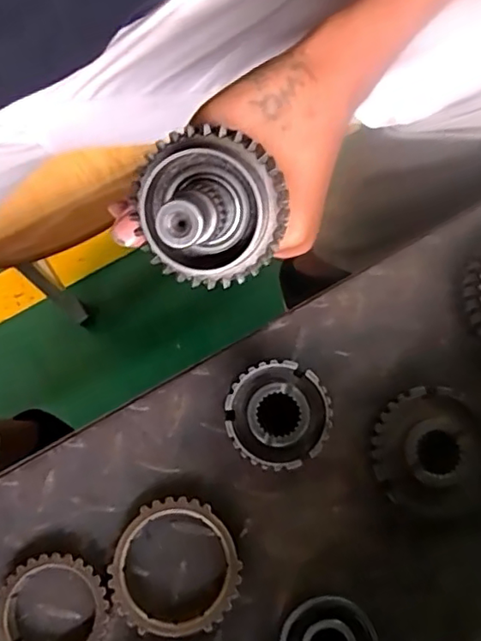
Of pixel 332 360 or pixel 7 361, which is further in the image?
pixel 7 361

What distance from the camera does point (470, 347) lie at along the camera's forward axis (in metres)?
0.328

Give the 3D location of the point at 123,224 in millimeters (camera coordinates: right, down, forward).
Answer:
(-54, -44, 264)

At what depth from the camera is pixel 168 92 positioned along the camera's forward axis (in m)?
0.457

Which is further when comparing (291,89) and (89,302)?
(89,302)

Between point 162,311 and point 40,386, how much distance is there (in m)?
0.242

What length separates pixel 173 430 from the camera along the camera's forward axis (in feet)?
1.064

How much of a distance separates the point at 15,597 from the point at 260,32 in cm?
39.4

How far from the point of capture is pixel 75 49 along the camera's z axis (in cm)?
35.7

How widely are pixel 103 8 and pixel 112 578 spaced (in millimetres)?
322

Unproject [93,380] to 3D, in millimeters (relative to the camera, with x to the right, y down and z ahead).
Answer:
(-257, 105, 1009)

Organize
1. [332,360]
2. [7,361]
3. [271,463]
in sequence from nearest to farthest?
1. [271,463]
2. [332,360]
3. [7,361]

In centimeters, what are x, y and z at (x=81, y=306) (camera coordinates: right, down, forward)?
(-28.3, -2.6, 103.1)

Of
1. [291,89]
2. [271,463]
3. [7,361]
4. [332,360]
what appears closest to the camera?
[291,89]

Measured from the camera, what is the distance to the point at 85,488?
0.318 metres

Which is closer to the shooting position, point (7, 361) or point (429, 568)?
point (429, 568)

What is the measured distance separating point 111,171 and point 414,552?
19.61 inches

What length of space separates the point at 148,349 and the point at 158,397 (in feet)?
2.341

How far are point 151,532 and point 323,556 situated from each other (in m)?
0.093

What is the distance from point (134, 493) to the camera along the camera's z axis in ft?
1.037

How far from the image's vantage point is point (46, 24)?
1.093 feet

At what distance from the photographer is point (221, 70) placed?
1.420 ft

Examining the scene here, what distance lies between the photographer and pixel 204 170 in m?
0.235
